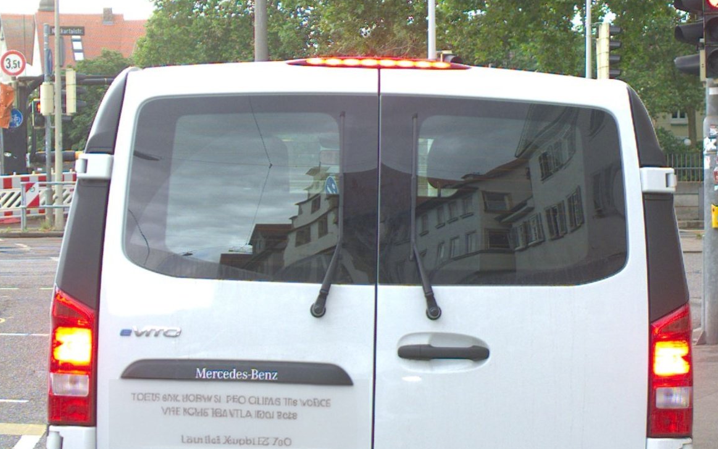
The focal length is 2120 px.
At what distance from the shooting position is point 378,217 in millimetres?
5662

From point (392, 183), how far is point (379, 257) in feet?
0.68

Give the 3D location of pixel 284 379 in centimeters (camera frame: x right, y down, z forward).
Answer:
(-20, 41, 566)

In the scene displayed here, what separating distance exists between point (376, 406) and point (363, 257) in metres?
0.40

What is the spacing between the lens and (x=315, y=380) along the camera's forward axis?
5668 millimetres

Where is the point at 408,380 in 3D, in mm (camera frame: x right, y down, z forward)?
(132, 415, 5640)

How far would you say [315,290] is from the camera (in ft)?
18.6

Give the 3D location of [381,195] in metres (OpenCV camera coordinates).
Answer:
(0.06, -0.08, 5.73)

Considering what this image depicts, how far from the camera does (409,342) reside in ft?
18.7

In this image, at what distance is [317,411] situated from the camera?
571cm

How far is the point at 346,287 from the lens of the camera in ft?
18.6

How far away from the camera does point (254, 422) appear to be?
5662 mm

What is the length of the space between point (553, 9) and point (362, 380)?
156 feet

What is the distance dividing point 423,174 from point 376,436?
2.34 ft

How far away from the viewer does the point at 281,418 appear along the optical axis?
5.67 m

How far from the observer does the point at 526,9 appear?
170 ft
